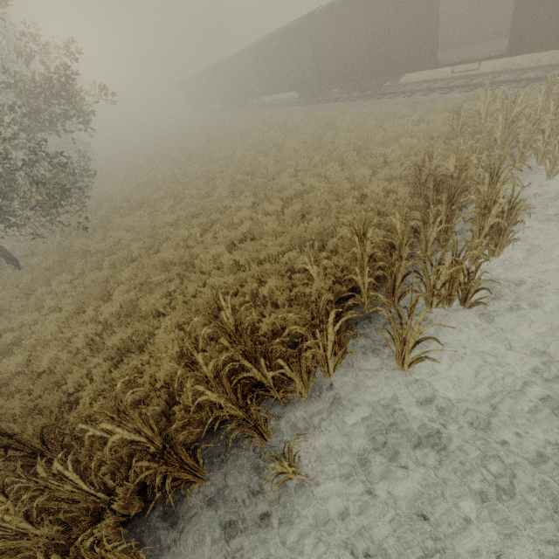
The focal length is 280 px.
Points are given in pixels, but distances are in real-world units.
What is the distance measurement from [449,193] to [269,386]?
494 centimetres

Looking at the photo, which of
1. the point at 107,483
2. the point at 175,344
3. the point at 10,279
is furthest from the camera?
the point at 10,279

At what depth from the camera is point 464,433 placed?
3814 mm

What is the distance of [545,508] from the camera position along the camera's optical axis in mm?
3135

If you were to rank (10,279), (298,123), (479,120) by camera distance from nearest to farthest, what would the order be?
(479,120) → (10,279) → (298,123)

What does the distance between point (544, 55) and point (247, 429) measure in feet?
61.9

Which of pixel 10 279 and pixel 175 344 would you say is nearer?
pixel 175 344

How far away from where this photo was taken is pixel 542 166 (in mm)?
7695

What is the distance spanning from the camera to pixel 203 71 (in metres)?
34.3

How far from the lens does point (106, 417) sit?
3.92 m

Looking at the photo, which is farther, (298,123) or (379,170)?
(298,123)

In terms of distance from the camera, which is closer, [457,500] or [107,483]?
[457,500]

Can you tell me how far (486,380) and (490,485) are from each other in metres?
1.40

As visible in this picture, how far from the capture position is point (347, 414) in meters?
4.37

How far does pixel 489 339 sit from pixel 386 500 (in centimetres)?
300

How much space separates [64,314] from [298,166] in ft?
33.5

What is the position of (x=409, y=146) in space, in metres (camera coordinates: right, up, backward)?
(4.72, 4.85, -10.18)

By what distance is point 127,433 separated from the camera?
3908 mm

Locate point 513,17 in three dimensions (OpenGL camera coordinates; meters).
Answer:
(7.92, 8.89, -9.47)

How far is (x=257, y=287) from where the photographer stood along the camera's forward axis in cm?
684

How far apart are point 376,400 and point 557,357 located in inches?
108

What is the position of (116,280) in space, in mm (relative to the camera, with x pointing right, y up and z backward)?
(-5427, -44, -9312)
